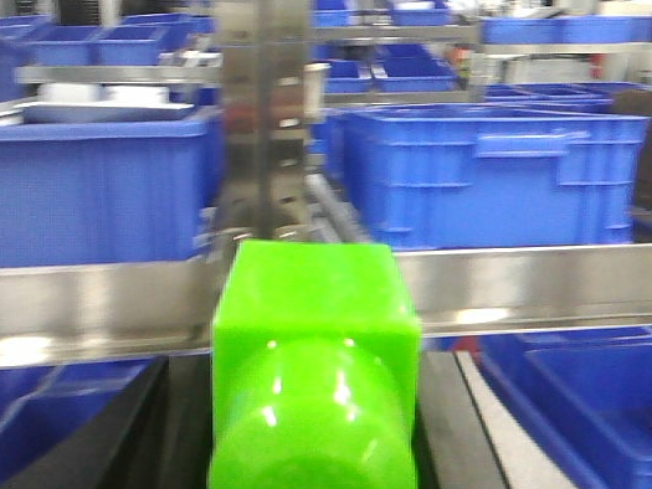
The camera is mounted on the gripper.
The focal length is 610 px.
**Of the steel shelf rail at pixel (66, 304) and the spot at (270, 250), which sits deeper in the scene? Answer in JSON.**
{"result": "steel shelf rail at pixel (66, 304)"}

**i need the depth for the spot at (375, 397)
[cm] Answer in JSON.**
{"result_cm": 8.6}

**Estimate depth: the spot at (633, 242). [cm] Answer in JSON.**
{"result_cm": 77.5}

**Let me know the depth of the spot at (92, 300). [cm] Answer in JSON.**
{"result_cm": 64.8}

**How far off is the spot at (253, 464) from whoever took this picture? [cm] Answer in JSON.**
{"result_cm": 8.2}

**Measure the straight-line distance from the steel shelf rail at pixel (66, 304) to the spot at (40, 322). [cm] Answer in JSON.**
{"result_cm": 3.2}

